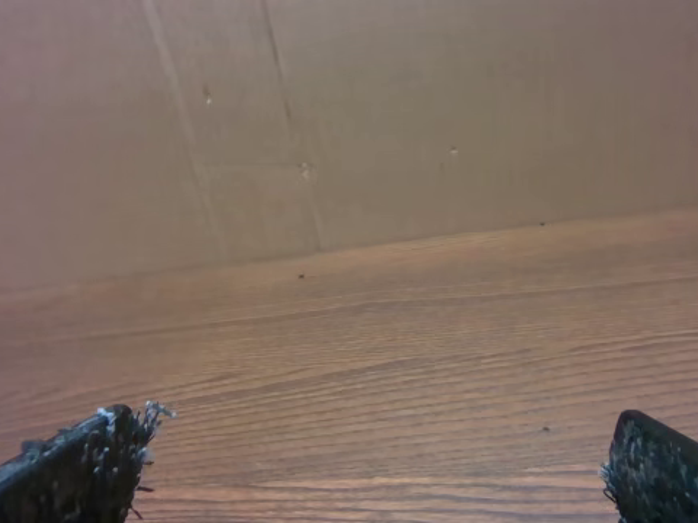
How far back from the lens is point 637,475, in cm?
about 8.3 cm
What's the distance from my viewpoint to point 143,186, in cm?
about 66.3 cm
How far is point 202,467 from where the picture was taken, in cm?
about 34.7 cm
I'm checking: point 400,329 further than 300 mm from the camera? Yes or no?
yes
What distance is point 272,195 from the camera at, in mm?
about 638 mm
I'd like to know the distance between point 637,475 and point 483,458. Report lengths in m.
about 0.235 m
